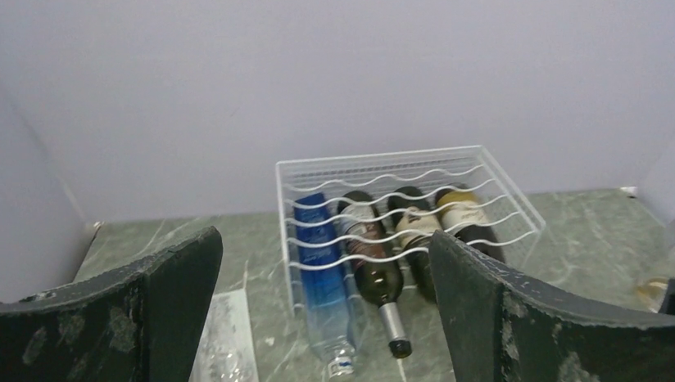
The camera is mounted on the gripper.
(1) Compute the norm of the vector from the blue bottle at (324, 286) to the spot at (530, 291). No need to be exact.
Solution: 44 cm
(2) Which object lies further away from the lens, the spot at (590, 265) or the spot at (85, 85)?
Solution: the spot at (590, 265)
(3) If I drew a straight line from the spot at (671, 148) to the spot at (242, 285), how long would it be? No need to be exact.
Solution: 90 cm
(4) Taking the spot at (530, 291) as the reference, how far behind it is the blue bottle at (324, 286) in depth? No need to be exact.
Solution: 42 cm
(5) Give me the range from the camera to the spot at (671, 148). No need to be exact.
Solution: 73 cm
